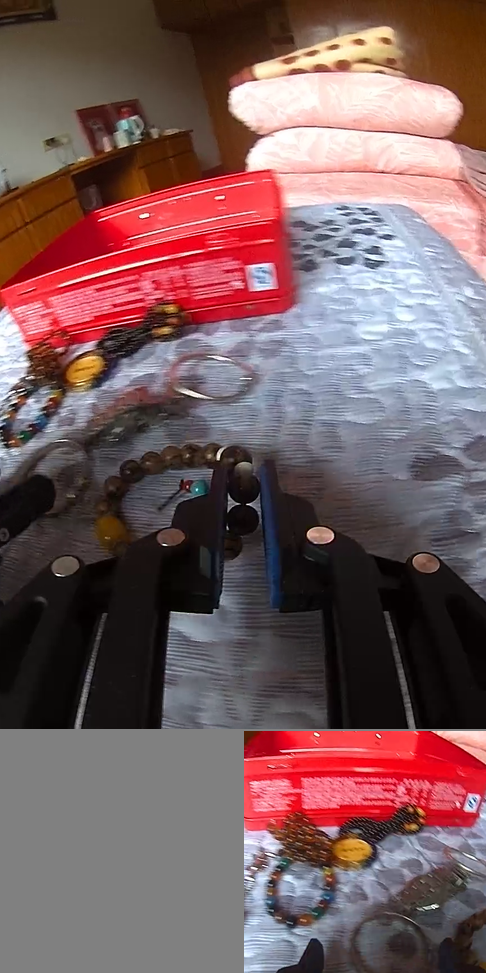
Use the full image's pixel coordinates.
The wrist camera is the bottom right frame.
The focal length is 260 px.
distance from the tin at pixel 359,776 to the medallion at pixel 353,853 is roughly 6.6 cm
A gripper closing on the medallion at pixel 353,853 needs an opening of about 3.0 cm.
